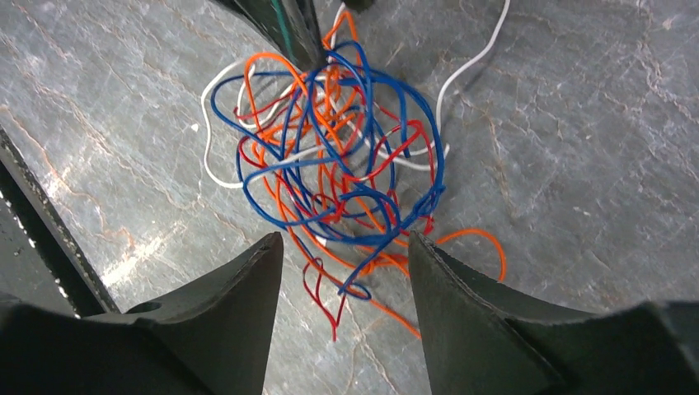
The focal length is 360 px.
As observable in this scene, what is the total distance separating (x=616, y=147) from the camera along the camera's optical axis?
0.154 meters

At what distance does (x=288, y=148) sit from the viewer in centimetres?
19.2

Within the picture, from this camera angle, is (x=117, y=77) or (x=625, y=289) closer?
(x=625, y=289)

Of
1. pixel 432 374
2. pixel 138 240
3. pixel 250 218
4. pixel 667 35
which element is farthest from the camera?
pixel 138 240

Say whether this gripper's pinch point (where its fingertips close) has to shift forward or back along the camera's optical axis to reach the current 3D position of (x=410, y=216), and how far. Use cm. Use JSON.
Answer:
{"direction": "forward", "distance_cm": 2.2}

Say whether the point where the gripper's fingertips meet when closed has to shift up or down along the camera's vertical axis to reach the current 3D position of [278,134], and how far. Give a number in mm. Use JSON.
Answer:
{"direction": "up", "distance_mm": 52}

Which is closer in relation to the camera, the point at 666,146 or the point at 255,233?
the point at 666,146

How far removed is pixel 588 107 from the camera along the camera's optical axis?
0.508ft

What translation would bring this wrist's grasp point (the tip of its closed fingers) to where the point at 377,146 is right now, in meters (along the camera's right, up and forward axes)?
(0.016, 0.043, 0.029)

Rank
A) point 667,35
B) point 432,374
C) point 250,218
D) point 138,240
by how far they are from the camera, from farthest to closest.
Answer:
point 138,240
point 250,218
point 667,35
point 432,374

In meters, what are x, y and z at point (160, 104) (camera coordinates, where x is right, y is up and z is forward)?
(-0.111, 0.055, 0.210)

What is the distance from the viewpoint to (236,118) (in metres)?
0.198

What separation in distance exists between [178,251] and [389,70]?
0.164 m

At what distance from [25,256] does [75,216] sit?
0.187 ft

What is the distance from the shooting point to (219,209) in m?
0.208

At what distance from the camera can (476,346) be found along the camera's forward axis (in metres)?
0.071

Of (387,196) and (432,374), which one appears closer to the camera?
(432,374)

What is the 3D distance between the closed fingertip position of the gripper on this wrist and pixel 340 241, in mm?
36

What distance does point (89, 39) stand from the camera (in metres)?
0.217

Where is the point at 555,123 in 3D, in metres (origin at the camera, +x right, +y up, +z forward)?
(0.093, 0.033, 0.159)

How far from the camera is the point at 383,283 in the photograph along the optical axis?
0.188 metres

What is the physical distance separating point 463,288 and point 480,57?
0.120m

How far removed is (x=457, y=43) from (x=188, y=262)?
7.64 inches

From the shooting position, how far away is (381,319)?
0.191 m

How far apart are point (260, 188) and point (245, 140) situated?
2.8 centimetres

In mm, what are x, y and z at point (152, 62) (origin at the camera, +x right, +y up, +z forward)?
(-115, 80, 208)

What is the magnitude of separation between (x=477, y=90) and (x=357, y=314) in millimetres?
130
